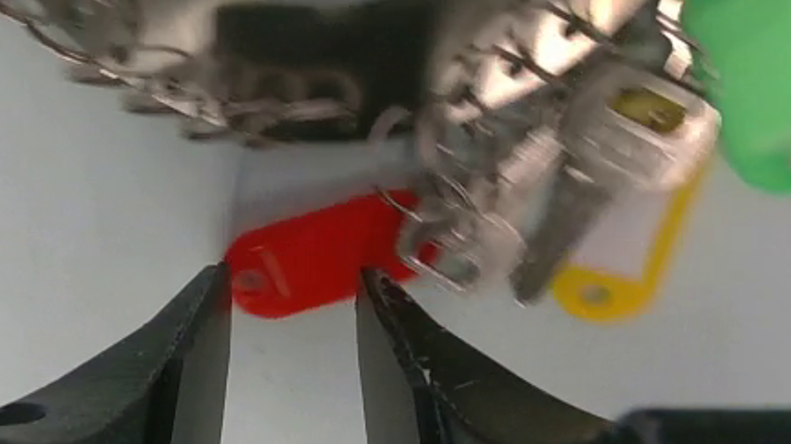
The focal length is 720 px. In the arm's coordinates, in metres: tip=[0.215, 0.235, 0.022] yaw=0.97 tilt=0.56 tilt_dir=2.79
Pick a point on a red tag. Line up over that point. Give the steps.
Red tag: at (318, 262)
Spot straight below the gripper: (296, 271)
Offset right in the picture ≈ 0.005 m
Offset up in the picture ≈ 0.002 m
Picture right, in the arm's axes = (cos(yaw), sin(yaw)) = (cos(0.97), sin(0.97)) = (0.565, 0.825)
Picture up, in the arm's axes = (-sin(yaw), cos(yaw)) = (-0.825, 0.565)
Move = offset right × picture right + offset up × picture up = 0.005 × (0.565, 0.825) + 0.002 × (-0.825, 0.565) = (0.001, 0.005) m
Target = tip + move = (0.215, 0.235) + (0.001, 0.005) = (0.216, 0.240) m
Distance to move = √(0.001² + 0.005²) = 0.005 m
Already lined up (within 0.02 m)? 0.005 < 0.02, so yes
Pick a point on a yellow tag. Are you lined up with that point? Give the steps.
Yellow tag: at (629, 280)
Spot straight below the gripper: (296, 271)
Offset right in the picture ≈ 0.070 m
Offset up in the picture ≈ -0.002 m
Picture right, in the arm's axes = (cos(yaw), sin(yaw)) = (cos(0.97), sin(0.97)) = (0.565, 0.825)
Picture up, in the arm's axes = (-sin(yaw), cos(yaw)) = (-0.825, 0.565)
Move = offset right × picture right + offset up × picture up = 0.070 × (0.565, 0.825) + (-0.002) × (-0.825, 0.565) = (0.041, 0.057) m
Target = tip + move = (0.215, 0.235) + (0.041, 0.057) = (0.256, 0.292) m
Distance to move = √(0.041² + 0.057²) = 0.070 m
Lined up (within 0.02 m)? 0.070 ≥ 0.02, so no
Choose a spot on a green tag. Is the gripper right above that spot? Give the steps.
Green tag: at (775, 70)
Spot straight below the gripper: (296, 271)
Offset right in the picture ≈ 0.087 m
Offset up in the picture ≈ 0.045 m
Picture right, in the arm's axes = (cos(yaw), sin(yaw)) = (cos(0.97), sin(0.97)) = (0.565, 0.825)
Picture up, in the arm's axes = (-sin(yaw), cos(yaw)) = (-0.825, 0.565)
Move = offset right × picture right + offset up × picture up = 0.087 × (0.565, 0.825) + 0.045 × (-0.825, 0.565) = (0.012, 0.097) m
Target = tip + move = (0.215, 0.235) + (0.012, 0.097) = (0.227, 0.332) m
Distance to move = √(0.012² + 0.097²) = 0.098 m
Lined up (within 0.02 m)? 0.098 ≥ 0.02, so no
